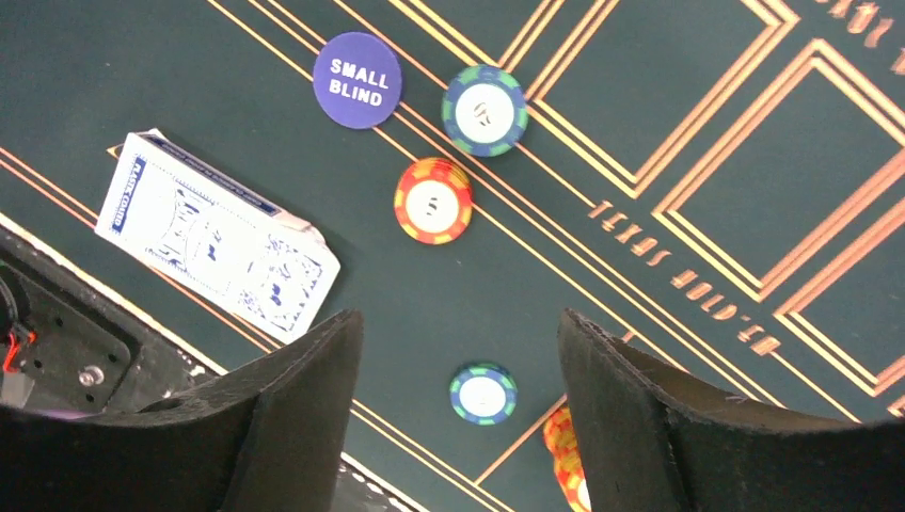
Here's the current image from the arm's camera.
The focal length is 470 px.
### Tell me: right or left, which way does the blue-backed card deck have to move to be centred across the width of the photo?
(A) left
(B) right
(B)

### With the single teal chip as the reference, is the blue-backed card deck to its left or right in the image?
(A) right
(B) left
(B)

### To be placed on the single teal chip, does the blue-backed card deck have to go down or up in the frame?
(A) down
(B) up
(A)

